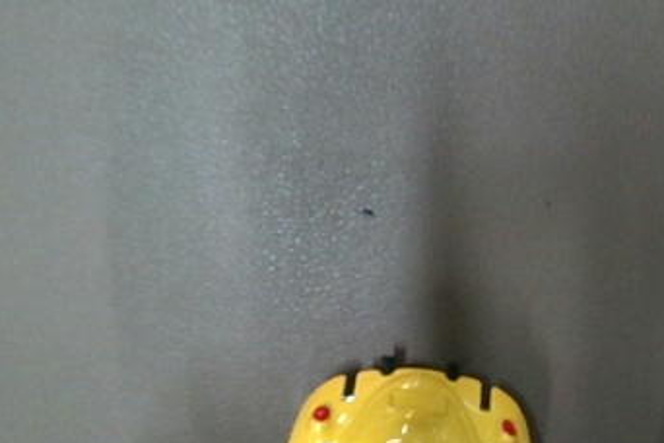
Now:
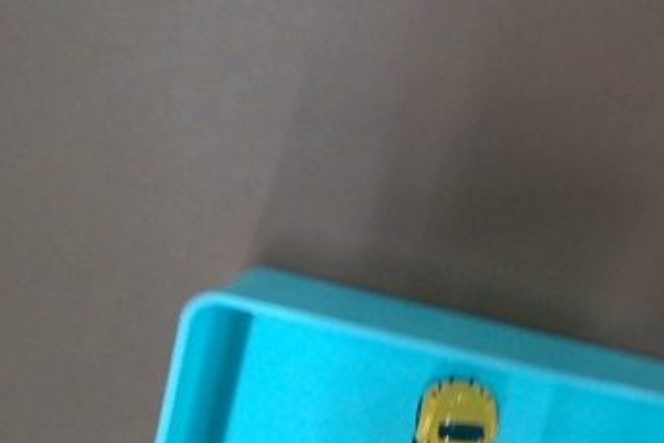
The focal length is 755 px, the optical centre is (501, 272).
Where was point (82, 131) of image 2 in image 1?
out of view
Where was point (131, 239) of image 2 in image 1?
out of view
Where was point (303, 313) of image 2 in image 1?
out of view
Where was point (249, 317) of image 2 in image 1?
out of view
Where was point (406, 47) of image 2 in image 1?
[120, 367]
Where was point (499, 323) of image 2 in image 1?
out of view
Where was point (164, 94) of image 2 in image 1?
out of view
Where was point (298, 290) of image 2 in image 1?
out of view
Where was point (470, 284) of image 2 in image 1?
out of view
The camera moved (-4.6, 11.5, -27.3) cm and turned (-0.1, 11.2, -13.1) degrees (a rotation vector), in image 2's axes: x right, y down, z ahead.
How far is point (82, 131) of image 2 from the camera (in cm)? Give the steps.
Match in image 1: out of view, so can't triangulate
Estimated depth ~ 37.4 cm
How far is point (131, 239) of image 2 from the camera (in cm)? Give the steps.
Match in image 1: out of view, so can't triangulate
Estimated depth ~ 39.0 cm
